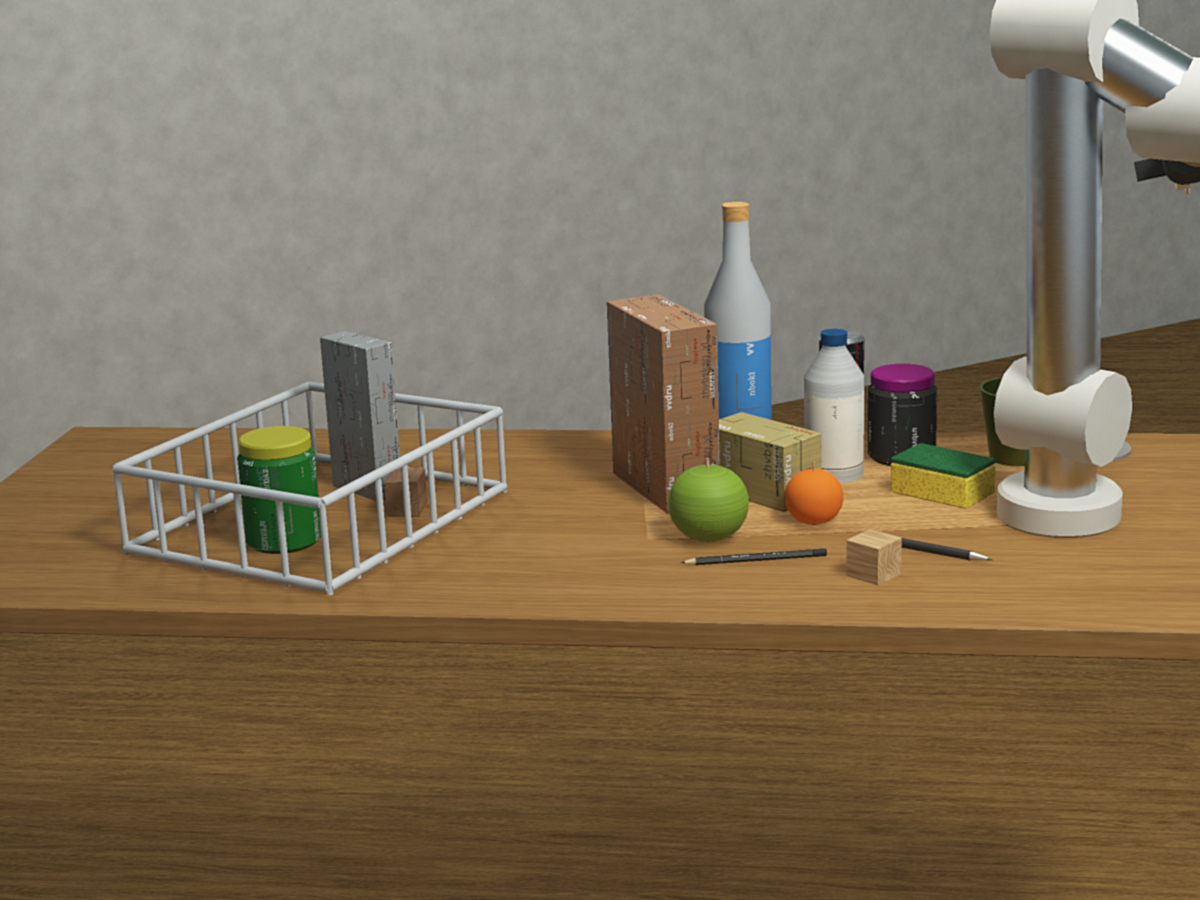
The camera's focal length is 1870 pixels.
the pen at (942, 550) / the jar at (282, 472) distance: 0.7 meters
depth at the jar at (282, 472): 1.9 meters
depth offset the spot at pixel (729, 121) relative to the spot at pixel (46, 214): 0.8 meters
the block at (414, 492) range from camera: 2.0 meters
3D dist the block at (414, 492) to the spot at pixel (46, 214): 2.7 meters
the pen at (942, 550) camera distance: 1.9 meters
